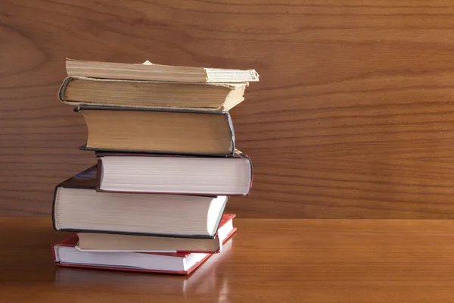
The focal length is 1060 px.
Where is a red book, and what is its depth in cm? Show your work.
Pixel: (128, 258)
Endpoints: (54, 255), (205, 260)
Span in pixels = √((205 − 54)² + (260 − 255)²) = 151 px
Real span ≈ 16.4 cm
Distance = focal length × real span / span in pixels = 1060 × 16.4 / 151 = 115.1 cm
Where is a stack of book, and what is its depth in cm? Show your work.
Pixel: (152, 167)
Endpoints: (122, 270), (179, 67)
Span in pixels = √((179 − 122)² + (270 − 67)²) = 211 px
Real span ≈ 22.2 cm
Distance = focal length × real span / span in pixels = 1060 × 22.2 / 211 = 111.5 cm
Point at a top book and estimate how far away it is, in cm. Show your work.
Pixel: (157, 72)
Endpoints: (66, 67), (258, 78)
Span in pixels = √((258 − 66)² + (78 − 67)²) = 192 px
Real span ≈ 19.8 cm
Distance = focal length × real span / span in pixels = 1060 × 19.8 / 192 = 109.3 cm
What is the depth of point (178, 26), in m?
1.367
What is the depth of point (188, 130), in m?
1.112
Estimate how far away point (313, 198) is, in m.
1.393
